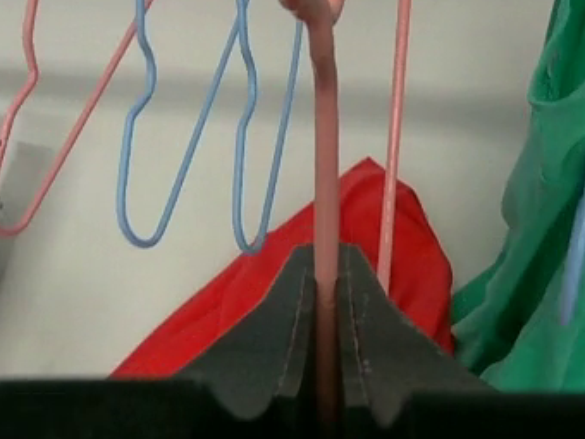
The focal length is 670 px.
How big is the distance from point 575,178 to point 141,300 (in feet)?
1.497

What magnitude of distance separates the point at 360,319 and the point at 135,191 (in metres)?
0.592

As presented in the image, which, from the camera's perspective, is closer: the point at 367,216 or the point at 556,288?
the point at 556,288

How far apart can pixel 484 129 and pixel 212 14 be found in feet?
1.116

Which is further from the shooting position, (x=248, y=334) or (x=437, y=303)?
(x=437, y=303)

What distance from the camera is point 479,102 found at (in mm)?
658

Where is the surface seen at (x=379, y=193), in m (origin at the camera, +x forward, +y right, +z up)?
(0.579, 0.076, 0.023)

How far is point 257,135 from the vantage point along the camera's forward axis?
2.223 feet

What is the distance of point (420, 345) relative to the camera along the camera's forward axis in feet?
0.296

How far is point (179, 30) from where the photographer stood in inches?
30.00

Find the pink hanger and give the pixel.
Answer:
(322,105)

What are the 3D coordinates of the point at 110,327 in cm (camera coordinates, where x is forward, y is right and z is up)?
(60.3, -15.8, -9.4)

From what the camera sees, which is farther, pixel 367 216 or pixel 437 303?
pixel 367 216

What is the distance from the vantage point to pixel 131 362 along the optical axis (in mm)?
580

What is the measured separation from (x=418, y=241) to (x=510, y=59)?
0.837ft

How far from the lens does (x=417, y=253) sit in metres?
0.546

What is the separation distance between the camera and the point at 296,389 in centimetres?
7.6

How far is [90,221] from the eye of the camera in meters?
0.658
